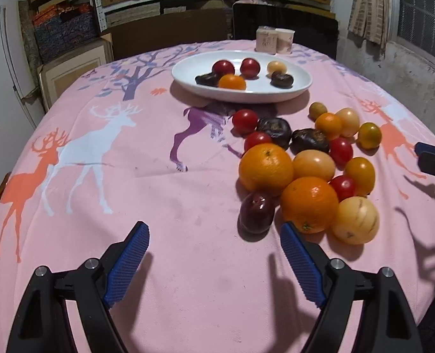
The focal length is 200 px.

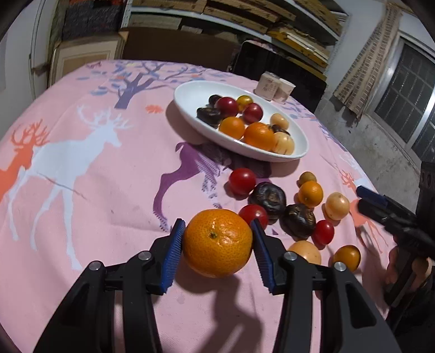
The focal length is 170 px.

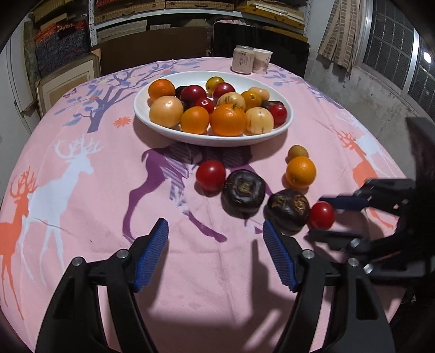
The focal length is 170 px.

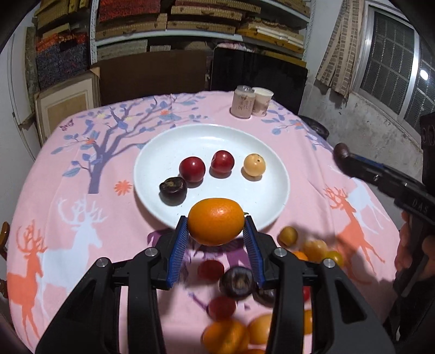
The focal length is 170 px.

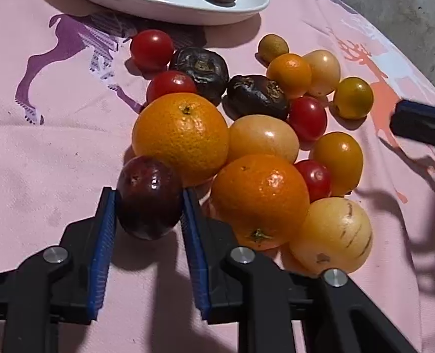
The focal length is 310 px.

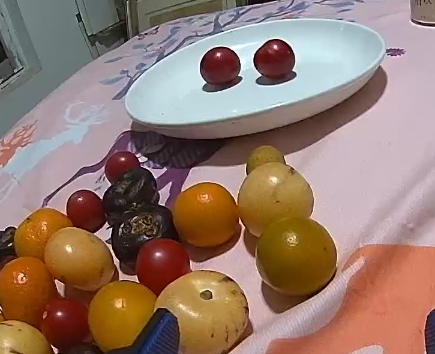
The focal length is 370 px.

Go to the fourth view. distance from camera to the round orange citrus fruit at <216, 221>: 10 centimeters
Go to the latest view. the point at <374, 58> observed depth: 29 centimeters
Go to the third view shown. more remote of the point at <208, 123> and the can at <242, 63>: The can at <242, 63>
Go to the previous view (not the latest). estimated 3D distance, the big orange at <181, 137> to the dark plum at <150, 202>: 4 centimeters
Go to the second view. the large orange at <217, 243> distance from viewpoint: 9 centimeters
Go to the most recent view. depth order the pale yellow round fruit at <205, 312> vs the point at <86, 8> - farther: The point at <86, 8>
